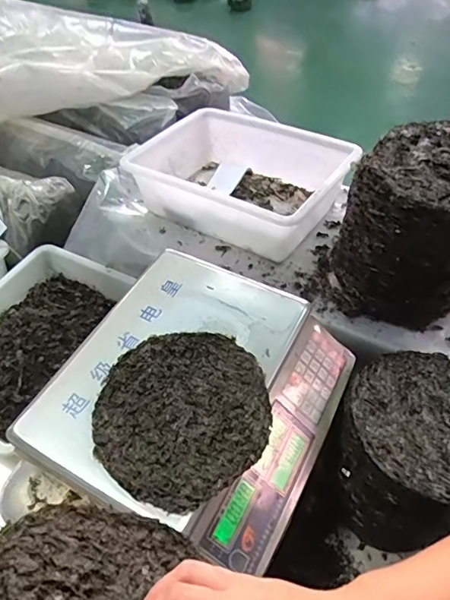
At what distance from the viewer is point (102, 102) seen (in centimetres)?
123.5

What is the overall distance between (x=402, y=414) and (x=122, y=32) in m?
1.369

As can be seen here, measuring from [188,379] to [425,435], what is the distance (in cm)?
29.3

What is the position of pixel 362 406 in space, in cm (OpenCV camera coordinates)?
(17.3, 13.4, 57.9)

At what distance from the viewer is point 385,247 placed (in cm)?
60.2

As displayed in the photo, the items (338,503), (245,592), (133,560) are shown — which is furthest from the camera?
(338,503)

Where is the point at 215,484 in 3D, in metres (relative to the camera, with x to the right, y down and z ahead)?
(-0.009, 0.183, 0.458)

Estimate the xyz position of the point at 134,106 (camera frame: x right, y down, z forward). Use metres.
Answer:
(-0.243, -0.522, 1.249)

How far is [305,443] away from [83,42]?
1.374 meters

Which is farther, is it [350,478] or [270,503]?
[350,478]

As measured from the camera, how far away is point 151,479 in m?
0.461

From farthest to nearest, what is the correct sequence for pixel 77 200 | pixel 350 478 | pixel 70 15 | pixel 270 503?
1. pixel 70 15
2. pixel 77 200
3. pixel 350 478
4. pixel 270 503

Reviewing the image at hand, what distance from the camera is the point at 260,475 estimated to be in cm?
52.2

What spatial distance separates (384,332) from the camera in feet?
2.312

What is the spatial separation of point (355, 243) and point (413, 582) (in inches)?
17.71

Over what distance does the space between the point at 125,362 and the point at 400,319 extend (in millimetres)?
414

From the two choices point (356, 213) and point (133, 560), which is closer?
point (133, 560)

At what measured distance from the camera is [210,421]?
49.8 cm

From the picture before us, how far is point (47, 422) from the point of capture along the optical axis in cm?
51.6

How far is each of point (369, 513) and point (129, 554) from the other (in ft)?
1.271

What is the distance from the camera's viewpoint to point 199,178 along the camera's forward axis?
3.281ft

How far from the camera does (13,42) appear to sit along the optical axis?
4.534 ft

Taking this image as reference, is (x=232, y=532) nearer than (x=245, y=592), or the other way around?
(x=245, y=592)
